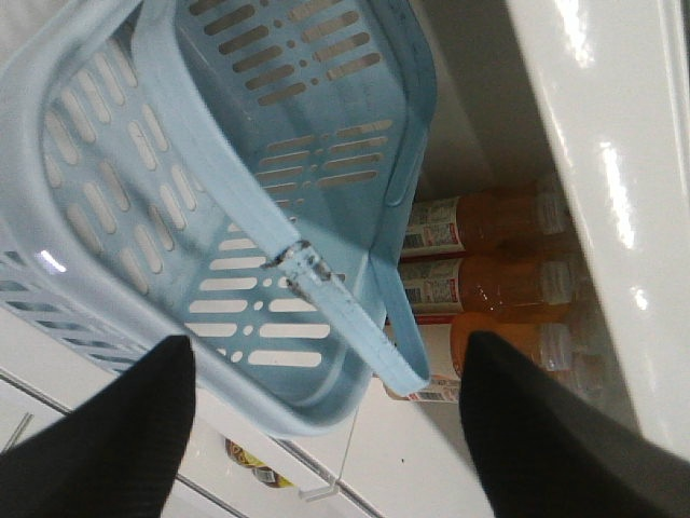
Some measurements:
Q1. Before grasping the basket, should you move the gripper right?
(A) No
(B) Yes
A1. A

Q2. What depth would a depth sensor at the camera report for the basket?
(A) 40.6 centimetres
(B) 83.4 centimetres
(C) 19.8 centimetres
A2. A

